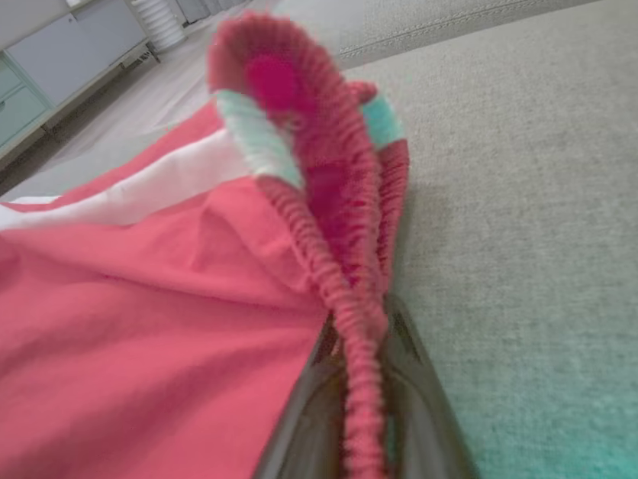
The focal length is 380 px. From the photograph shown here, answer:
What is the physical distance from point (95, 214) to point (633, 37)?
0.246 meters

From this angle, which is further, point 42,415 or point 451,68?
point 451,68

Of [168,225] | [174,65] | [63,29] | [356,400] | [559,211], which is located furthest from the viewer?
[174,65]

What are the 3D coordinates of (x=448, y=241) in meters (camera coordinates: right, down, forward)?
(0.040, 0.000, 0.112)

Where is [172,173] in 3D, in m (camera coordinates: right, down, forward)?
(-0.054, -0.024, 0.149)

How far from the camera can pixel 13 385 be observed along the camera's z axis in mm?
132

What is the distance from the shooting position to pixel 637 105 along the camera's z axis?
12.0 centimetres

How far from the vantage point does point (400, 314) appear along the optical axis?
0.292 ft

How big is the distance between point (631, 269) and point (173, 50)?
3518 mm

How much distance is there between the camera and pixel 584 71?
5.86 inches

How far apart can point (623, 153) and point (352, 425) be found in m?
0.114

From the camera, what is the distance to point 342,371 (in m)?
0.078

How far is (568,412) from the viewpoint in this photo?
6.8cm

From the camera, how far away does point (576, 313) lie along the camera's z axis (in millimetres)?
81

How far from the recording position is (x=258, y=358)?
104mm

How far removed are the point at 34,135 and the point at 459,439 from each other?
2.633 metres

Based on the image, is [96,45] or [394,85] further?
[96,45]

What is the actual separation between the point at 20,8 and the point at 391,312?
329.7cm

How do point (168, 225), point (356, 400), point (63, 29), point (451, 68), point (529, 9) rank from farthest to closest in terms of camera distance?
1. point (63, 29)
2. point (529, 9)
3. point (451, 68)
4. point (168, 225)
5. point (356, 400)

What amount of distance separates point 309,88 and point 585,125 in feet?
0.319

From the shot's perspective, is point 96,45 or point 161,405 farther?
point 96,45

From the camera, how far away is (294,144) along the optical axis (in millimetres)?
105

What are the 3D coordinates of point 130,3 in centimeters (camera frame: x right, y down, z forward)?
(-125.4, -157.9, 279.2)
